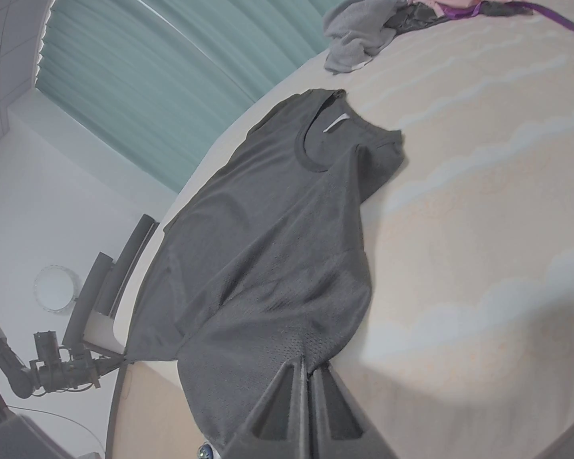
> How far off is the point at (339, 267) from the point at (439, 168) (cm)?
8.5 cm.
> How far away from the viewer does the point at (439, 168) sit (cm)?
10.3 cm.
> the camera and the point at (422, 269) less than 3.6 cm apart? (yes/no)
No.
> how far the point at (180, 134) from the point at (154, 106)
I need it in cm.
38.7 cm.
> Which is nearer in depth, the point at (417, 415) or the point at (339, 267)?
The point at (417, 415).
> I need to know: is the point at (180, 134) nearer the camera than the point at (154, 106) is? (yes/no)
No.
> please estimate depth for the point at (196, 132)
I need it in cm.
192.2 cm.
